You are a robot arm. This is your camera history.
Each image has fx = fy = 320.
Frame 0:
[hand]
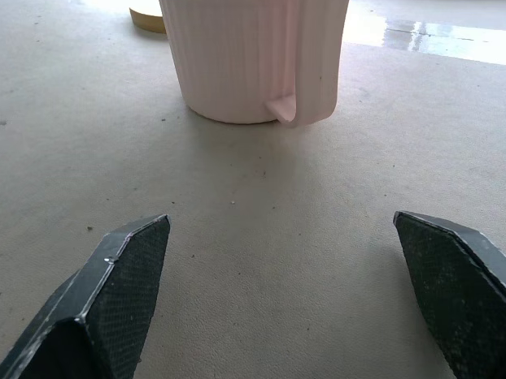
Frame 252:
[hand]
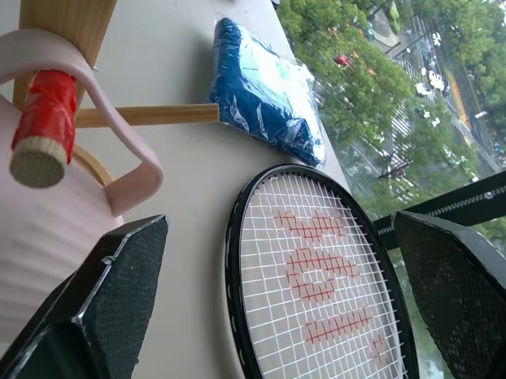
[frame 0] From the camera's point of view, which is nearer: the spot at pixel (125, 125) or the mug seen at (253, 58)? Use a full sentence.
Between the spot at pixel (125, 125) and the mug seen at (253, 58), the one closer to the camera is the mug seen at (253, 58).
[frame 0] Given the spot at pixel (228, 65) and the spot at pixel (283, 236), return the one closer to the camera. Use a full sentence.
Between the spot at pixel (228, 65) and the spot at pixel (283, 236), the one that comes first in depth is the spot at pixel (283, 236).
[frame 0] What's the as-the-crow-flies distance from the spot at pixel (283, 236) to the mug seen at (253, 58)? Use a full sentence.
Between the spot at pixel (283, 236) and the mug seen at (253, 58), the distance is 7.5 centimeters.
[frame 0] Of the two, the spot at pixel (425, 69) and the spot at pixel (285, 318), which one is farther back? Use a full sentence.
Checking the spot at pixel (425, 69) against the spot at pixel (285, 318), the farther from the camera turns out to be the spot at pixel (425, 69).
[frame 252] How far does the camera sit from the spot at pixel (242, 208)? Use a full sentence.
The distance between the lens and the spot at pixel (242, 208) is 26.1 centimeters.
